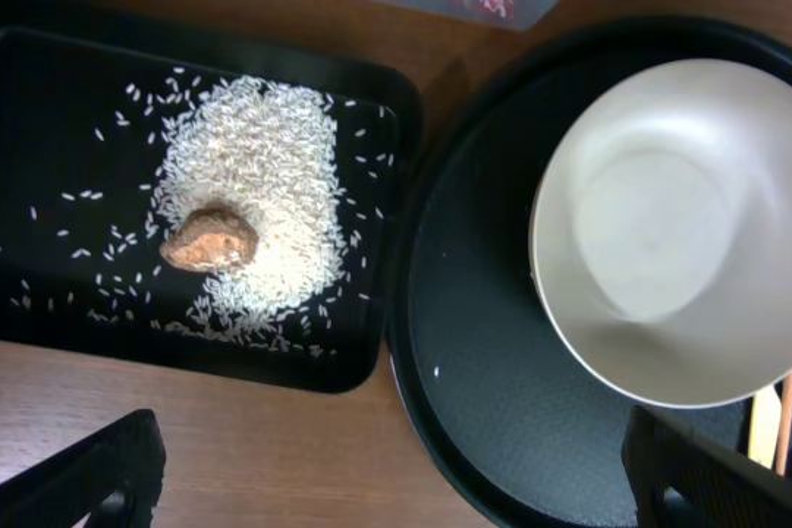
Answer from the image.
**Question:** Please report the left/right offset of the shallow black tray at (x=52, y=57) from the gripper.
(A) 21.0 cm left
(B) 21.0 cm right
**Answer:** (A) 21.0 cm left

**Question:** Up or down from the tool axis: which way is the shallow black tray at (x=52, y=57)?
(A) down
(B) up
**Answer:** (B) up

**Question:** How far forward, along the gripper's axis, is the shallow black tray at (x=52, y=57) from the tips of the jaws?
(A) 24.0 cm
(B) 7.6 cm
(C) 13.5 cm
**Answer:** (A) 24.0 cm

